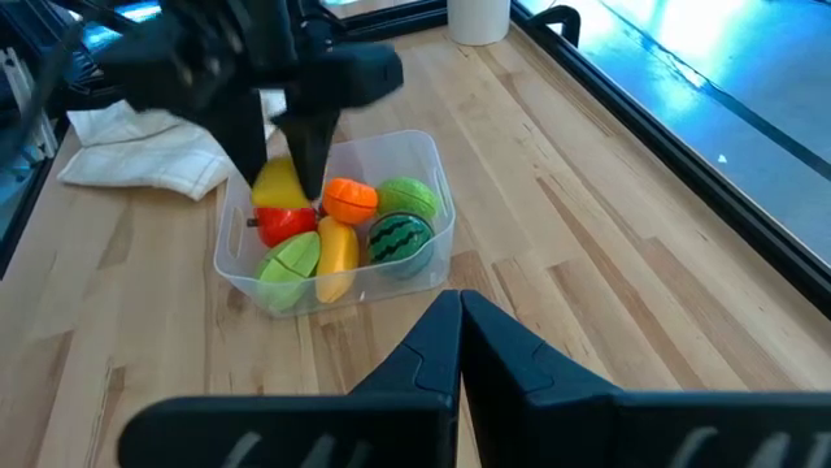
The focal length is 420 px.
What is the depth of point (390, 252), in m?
0.373
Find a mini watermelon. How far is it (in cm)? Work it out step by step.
Location: (399, 232)
Endpoints: (401, 213), (401, 278)
Size in the image = 278 - 213 = 65 px
True size ≈ 6.0 cm
Depth = focal length * true size / size in the image = 420 * 6.0 / 65 = 38.8 cm
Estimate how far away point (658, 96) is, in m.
2.259
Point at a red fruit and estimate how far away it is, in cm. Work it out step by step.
Location: (281, 222)
Endpoints: (256, 226), (316, 226)
Size in the image = 316 - 256 = 60 px
True size ≈ 5.5 cm
Depth = focal length * true size / size in the image = 420 * 5.5 / 60 = 38.5 cm
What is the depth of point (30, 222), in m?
0.497
